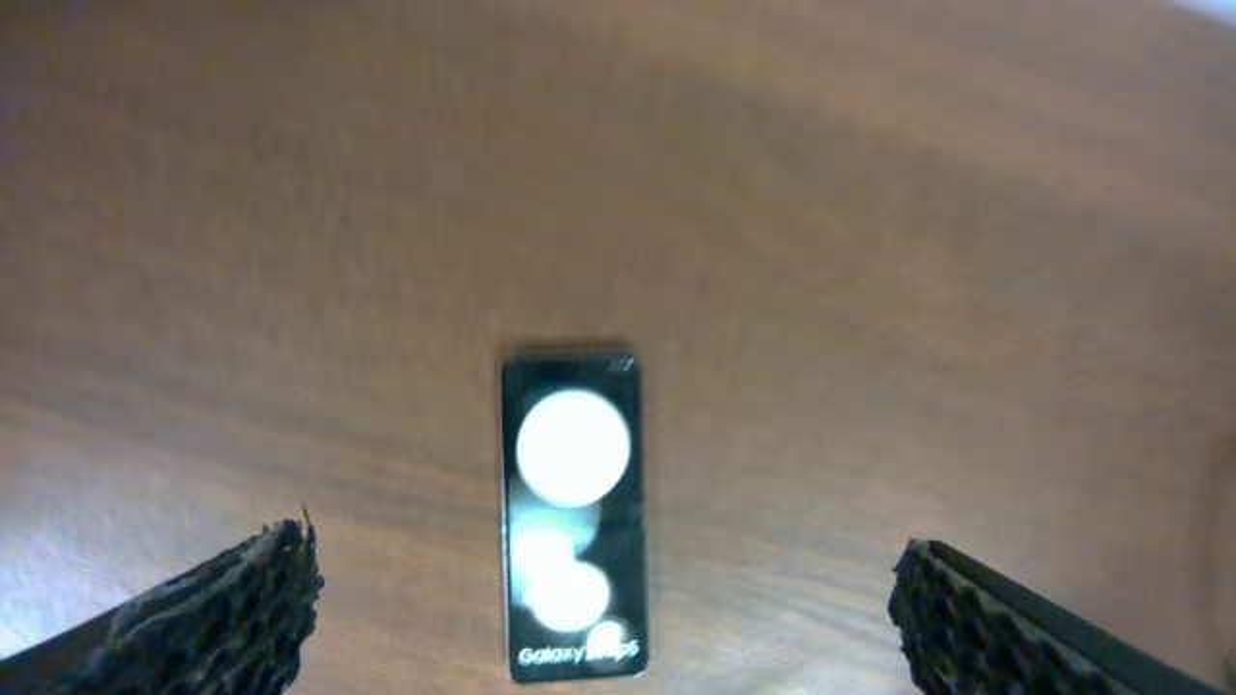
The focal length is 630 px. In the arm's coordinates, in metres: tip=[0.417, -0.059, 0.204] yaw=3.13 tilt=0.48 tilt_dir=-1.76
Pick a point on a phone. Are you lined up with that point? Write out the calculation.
Phone: at (572, 435)
Where the gripper would land: (577, 422)
Offset right in the picture ≈ -0.003 m
Offset up in the picture ≈ -0.007 m
Picture right, in the arm's axes = (cos(yaw), sin(yaw)) = (cos(3.13), sin(3.13)) = (-1.000, 0.012)
Picture up, in the arm's axes = (-sin(yaw), cos(yaw)) = (-0.012, -1.000)
Move = offset right * picture right + offset up * picture up = -0.003 * (-1.000, 0.012) + (-0.007) * (-0.012, -1.000) = (0.003, 0.007) m
Target = tip + move = (0.417, -0.059) + (0.003, 0.007) = (0.420, -0.052) m
Distance to move = sqrt(0.003^2 + 0.007^2) = 0.008 m
Lined up (within 0.02 m)? 0.008 < 0.02, so yes
